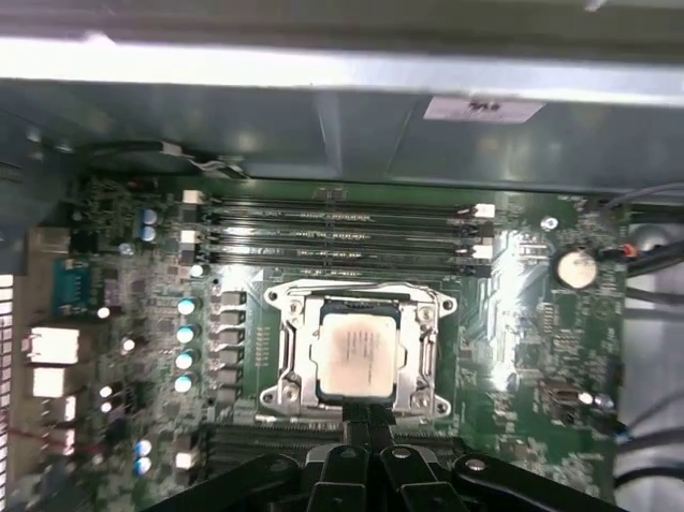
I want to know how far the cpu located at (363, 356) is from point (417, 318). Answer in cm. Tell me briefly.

Measured point to point, the cpu located at (363, 356) and point (417, 318) are 3.5 cm apart.

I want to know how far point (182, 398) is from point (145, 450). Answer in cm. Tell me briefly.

Measured point to point, point (182, 398) and point (145, 450) are 3.2 cm apart.

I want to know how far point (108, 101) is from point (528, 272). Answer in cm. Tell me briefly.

Measured point to point, point (108, 101) and point (528, 272) are 20.9 cm apart.

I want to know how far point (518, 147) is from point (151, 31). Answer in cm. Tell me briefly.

Measured point to point, point (518, 147) and point (151, 31) are 12.4 cm apart.

